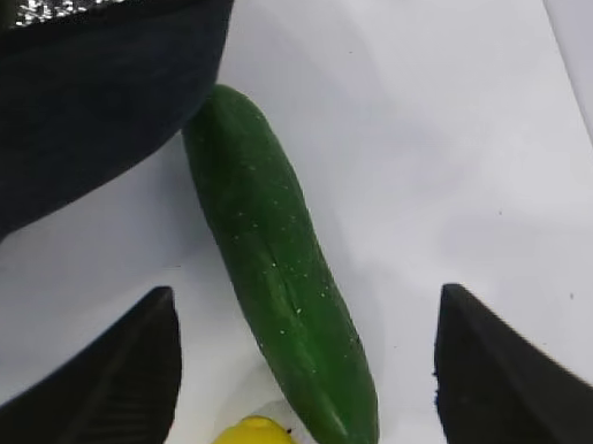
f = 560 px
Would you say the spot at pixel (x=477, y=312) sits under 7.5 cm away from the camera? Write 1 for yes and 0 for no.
0
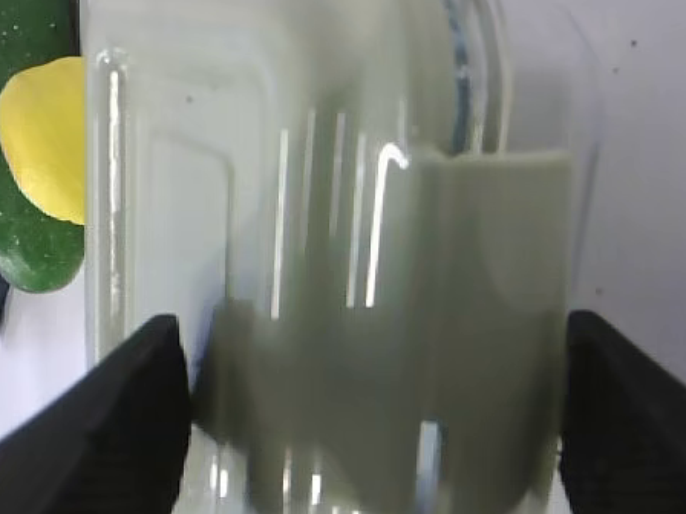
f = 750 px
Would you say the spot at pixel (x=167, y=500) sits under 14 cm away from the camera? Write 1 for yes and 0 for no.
1
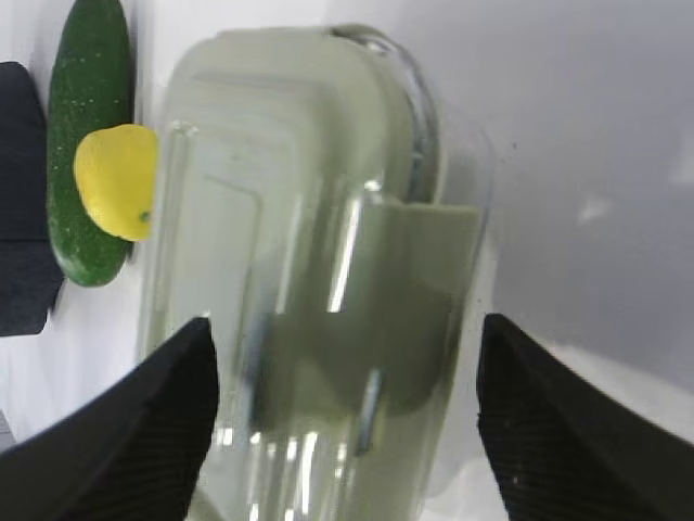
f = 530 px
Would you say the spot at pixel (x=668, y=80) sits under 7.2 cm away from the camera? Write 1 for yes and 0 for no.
0
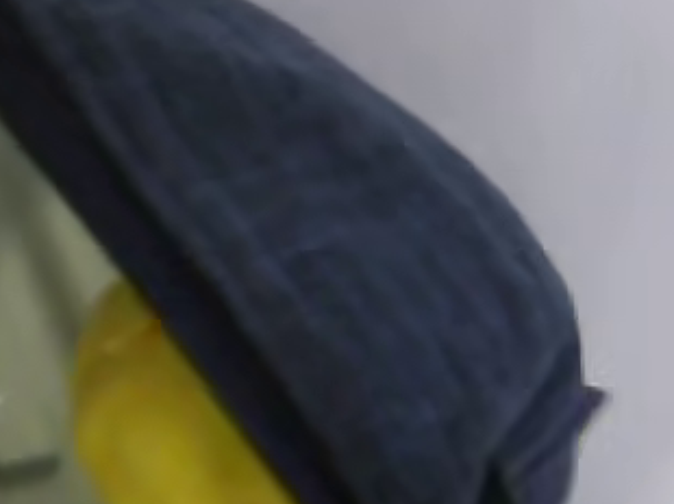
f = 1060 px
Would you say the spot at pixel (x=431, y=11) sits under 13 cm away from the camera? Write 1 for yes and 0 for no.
0
